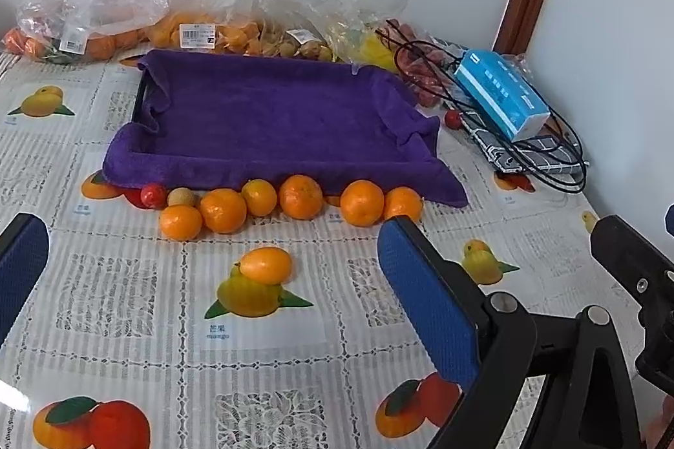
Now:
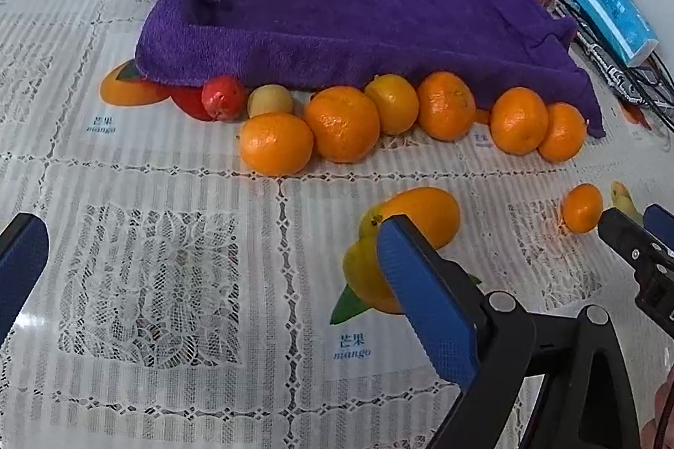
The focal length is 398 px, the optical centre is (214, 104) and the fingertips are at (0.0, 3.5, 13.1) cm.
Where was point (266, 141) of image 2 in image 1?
[173, 220]
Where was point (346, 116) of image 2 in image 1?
[221, 206]
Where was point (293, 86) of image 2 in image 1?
[195, 188]
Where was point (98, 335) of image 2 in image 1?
[78, 319]
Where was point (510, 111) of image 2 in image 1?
[350, 197]
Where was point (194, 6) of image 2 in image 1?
[139, 137]
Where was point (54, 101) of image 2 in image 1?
[53, 194]
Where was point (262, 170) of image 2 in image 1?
[173, 237]
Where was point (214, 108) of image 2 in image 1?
[147, 201]
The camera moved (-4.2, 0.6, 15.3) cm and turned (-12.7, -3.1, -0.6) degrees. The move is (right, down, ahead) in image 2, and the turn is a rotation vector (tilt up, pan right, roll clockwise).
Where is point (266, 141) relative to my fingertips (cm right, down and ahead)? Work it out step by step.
Match in image 1: (173, 220)
Lens distortion: small
With the camera's turn undone = (173, 220) rotated by (12.7, 3.1, 0.6) degrees = (195, 128)
Shift in x = 195 - 266 = -71 px
Pixels from centre = 195 - 214 = -19 px
Depth = (focal length · move right - pixels from centre · move ahead) / shift = (398 · (-4.2) - (-19) · 15.3) / (-71) = (-1671.6 - (-290.7)) / (-71) = -1380.9 / (-71) = 19.4 cm
Right of the camera = (x - centre x) · depth / focal length = (266 - 214) · 19.4 / 398 = 2.5 cm
Down from the camera = (y - centre y) · depth / focal length = (141 - 104) · 19.4 / 398 = 1.8 cm
From the fingertips = (right, down, depth) - fingertips = (2.5, 1.8, 19.4) - (0.0, 3.5, 13.1) = (2.5, -1.7, 6.3) cm
Would closing now pinch that exact spot? no
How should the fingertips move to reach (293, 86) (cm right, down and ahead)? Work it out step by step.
Match in image 1: (195, 188)
Lens distortion: small
With the camera's turn undone = (195, 188) rotated by (12.7, 3.1, 0.6) degrees = (216, 98)
Shift in x = 216 - 293 = -77 px
Pixels from centre = 216 - 214 = 2 px
Depth = (focal length · move right - pixels from centre · move ahead) / shift = (398 · (-4.2) - 2 · 15.3) / (-77) = (-1671.6 - 30.6) / (-77) = -1702.2 / (-77) = 22.1 cm
Right of the camera = (x - centre x) · depth / focal length = (293 - 214) · 22.1 / 398 = 4.4 cm
Down from the camera = (y - centre y) · depth / focal length = (86 - 104) · 22.1 / 398 = -1.0 cm
From the fingertips = (right, down, depth) - fingertips = (4.4, -1.0, 22.1) - (0.0, 3.5, 13.1) = (4.4, -4.5, 9.0) cm
Would closing now pinch that exact spot? no
